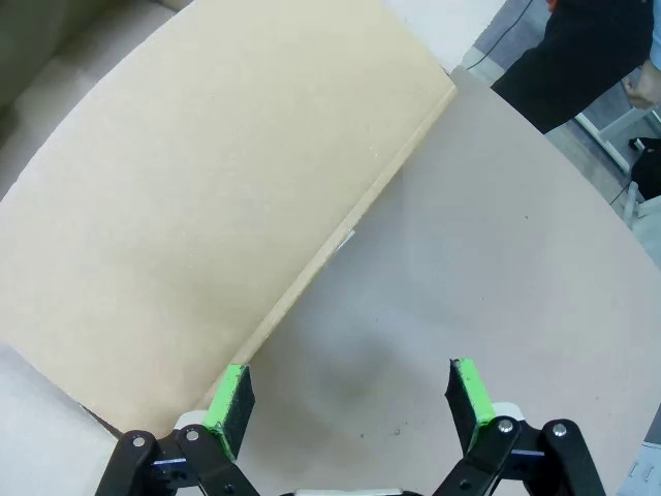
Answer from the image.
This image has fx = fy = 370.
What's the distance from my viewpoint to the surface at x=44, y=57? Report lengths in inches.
By my estimate, the surface at x=44, y=57 is 9.7in from the camera.

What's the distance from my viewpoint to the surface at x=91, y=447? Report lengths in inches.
By my estimate, the surface at x=91, y=447 is 4.8in from the camera.

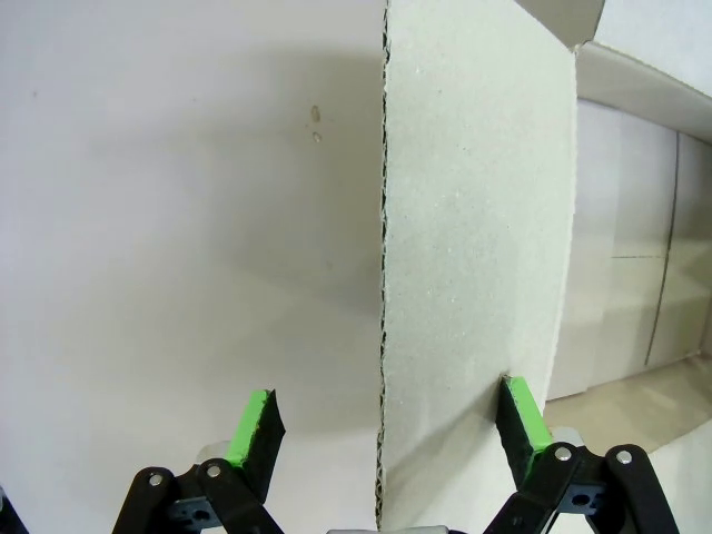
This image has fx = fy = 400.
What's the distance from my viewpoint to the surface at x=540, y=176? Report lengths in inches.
By my estimate, the surface at x=540, y=176 is 5.0in from the camera.

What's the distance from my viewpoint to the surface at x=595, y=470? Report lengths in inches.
By my estimate, the surface at x=595, y=470 is 3.4in from the camera.

